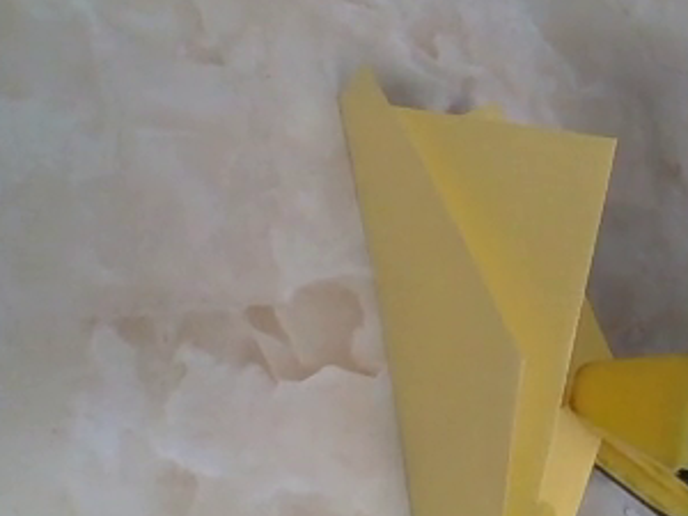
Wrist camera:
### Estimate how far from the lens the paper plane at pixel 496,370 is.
About 23.1cm

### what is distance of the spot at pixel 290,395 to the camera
About 23.6cm

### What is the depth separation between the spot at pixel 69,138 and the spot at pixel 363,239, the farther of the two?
About 5.4cm

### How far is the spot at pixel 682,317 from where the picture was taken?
About 37.5cm

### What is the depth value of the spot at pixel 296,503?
About 23.2cm

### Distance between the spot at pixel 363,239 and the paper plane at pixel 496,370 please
About 5.8cm

